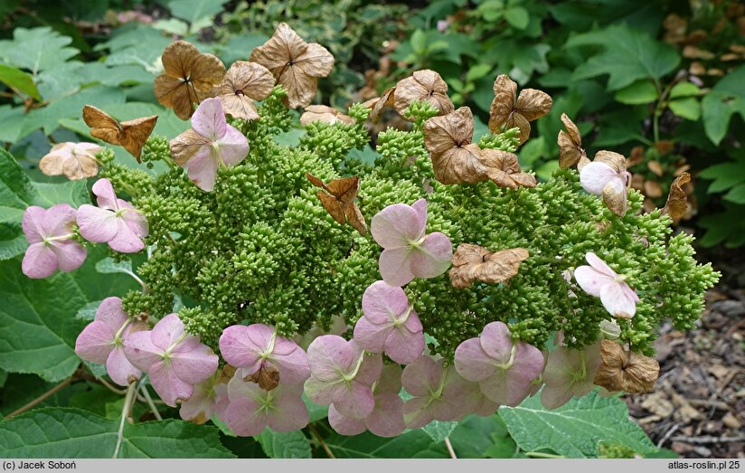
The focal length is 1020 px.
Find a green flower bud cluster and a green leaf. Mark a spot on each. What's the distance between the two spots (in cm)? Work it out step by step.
Green flower bud cluster: pixel (337, 264), depth ≈ 35.2 cm
Green leaf: pixel (574, 427), depth ≈ 48.7 cm
Offset across the image ≈ 13.6 cm
Depth offset = 48.7 − 35.2 = 13.5 cm
Straight-line distance = √(offset across the image² + depth offset²) = √(13.6² + 13.5²) = 19.2 cm
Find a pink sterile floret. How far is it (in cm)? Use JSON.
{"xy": [171, 359], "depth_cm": 36.2}
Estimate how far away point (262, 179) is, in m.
0.375
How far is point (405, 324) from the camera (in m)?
0.341
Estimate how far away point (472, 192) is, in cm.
35.9
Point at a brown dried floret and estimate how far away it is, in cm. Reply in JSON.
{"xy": [294, 64], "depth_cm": 40.2}
